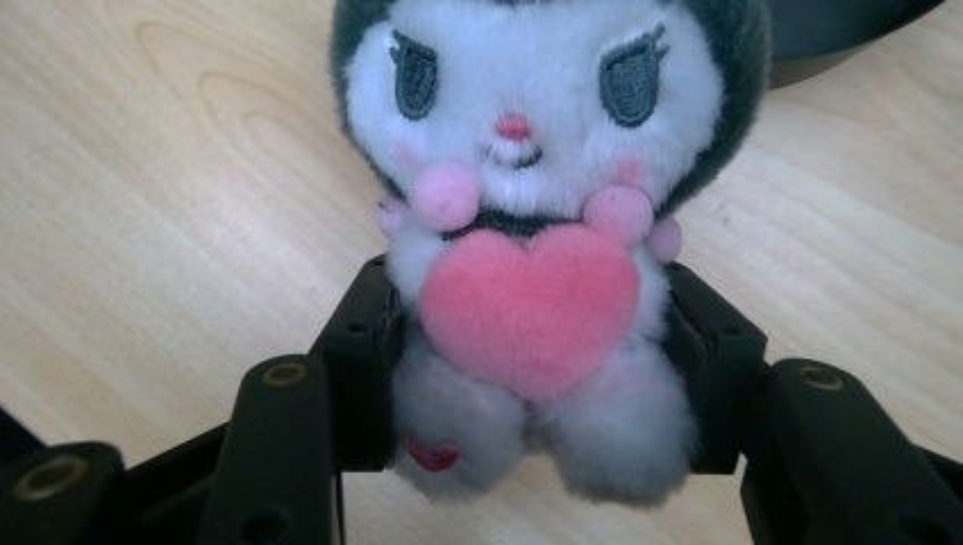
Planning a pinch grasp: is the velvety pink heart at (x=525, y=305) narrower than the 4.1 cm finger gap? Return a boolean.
true
